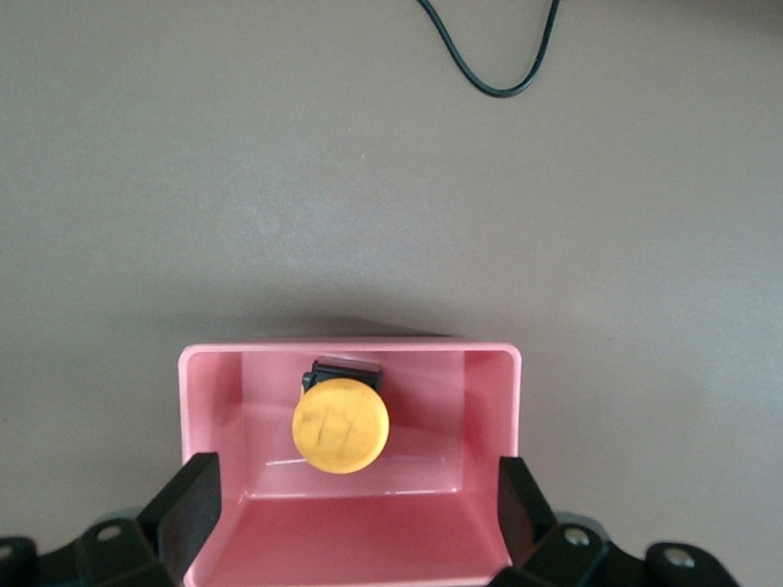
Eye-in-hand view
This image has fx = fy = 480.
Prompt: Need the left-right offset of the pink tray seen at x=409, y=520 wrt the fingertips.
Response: 0.8 inches right

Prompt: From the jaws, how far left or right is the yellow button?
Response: 0.4 inches left

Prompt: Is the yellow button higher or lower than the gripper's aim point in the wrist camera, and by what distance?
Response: 0.3 inches up

